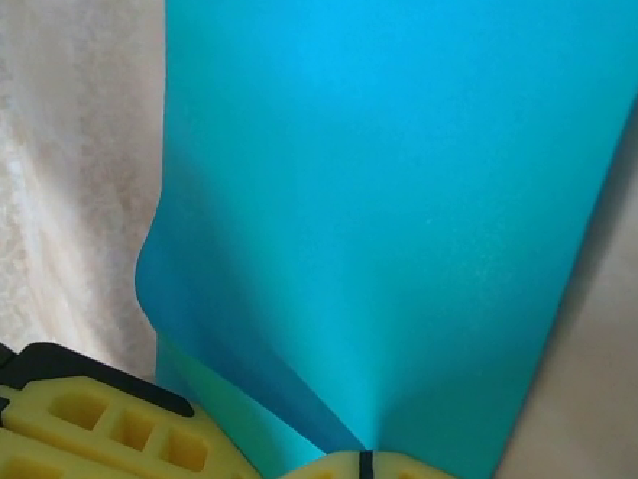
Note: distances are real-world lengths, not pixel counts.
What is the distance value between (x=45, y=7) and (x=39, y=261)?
102 millimetres

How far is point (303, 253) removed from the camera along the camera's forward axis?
0.100 metres

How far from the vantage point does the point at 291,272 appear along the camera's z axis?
0.104 metres

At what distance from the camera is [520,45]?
0.063 meters

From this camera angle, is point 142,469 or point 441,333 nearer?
point 441,333

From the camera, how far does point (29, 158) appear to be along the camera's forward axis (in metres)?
0.221

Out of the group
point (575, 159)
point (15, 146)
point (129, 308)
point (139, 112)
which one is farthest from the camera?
point (15, 146)

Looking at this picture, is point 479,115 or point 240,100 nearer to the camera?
point 479,115

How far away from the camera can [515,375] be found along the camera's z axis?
0.229ft

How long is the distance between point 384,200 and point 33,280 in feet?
0.703

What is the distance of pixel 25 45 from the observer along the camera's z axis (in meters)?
0.200

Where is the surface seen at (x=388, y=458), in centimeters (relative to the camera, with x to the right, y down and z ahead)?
(1.1, 3.3, 8.4)

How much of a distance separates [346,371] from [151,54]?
0.084 metres

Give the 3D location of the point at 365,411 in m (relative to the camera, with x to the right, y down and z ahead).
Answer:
(0.008, 0.029, 0.094)

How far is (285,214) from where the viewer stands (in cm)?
10.2

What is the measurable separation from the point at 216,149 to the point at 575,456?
3.33 inches

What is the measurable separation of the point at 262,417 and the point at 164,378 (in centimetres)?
4.8

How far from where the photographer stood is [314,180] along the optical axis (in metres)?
0.094

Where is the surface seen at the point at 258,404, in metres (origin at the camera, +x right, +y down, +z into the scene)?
(-0.013, 0.035, 0.121)

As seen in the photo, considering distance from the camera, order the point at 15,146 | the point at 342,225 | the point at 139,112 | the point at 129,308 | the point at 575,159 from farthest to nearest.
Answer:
the point at 15,146, the point at 129,308, the point at 139,112, the point at 342,225, the point at 575,159

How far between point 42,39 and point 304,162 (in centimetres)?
13.1

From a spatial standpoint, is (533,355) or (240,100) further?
(240,100)

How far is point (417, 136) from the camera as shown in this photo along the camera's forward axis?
7.6 cm
